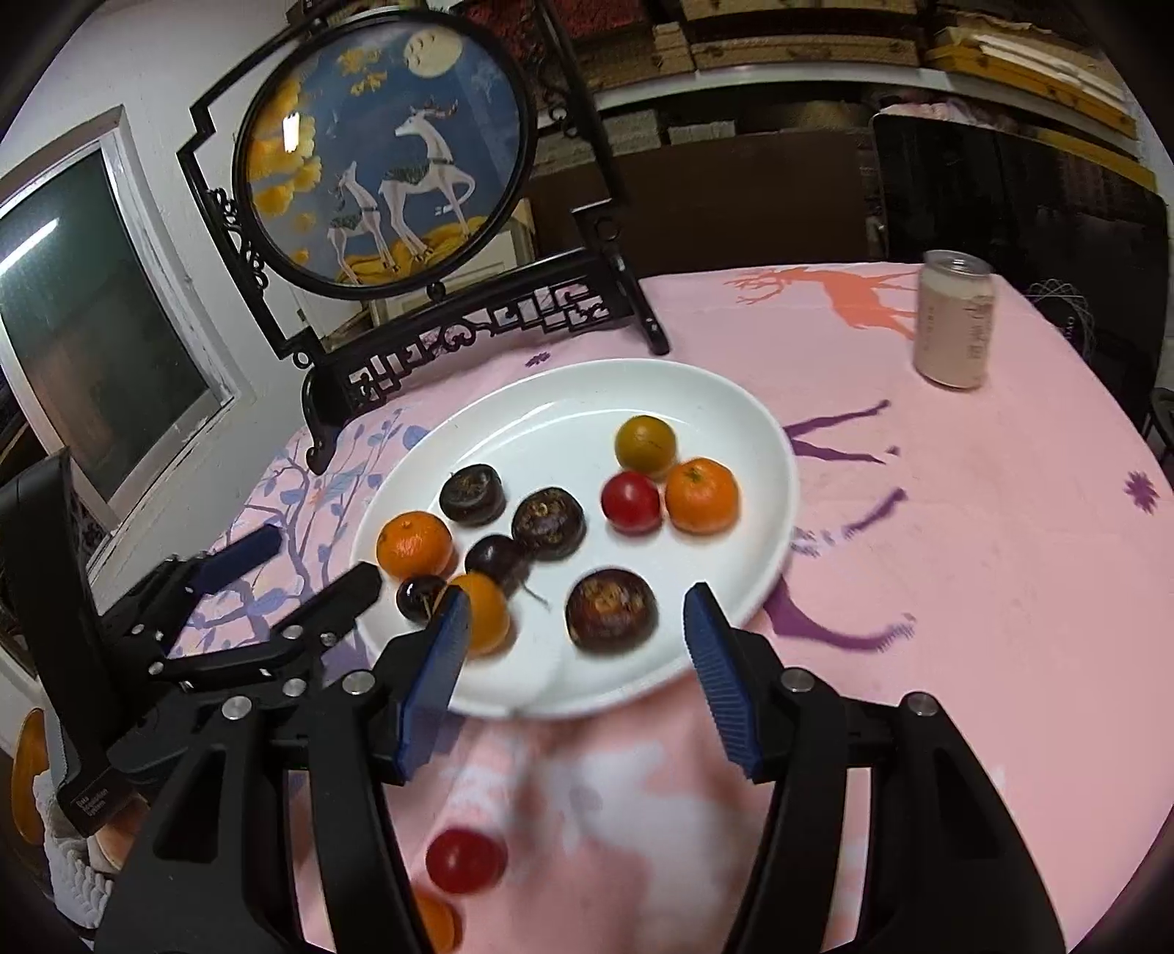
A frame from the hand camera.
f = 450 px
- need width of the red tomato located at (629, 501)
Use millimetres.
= 30
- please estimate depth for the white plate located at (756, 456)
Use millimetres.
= 229
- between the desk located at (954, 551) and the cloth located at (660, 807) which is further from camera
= desk
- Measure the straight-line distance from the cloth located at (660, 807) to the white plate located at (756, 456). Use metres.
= 0.178
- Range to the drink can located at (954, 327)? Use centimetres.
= 21.0
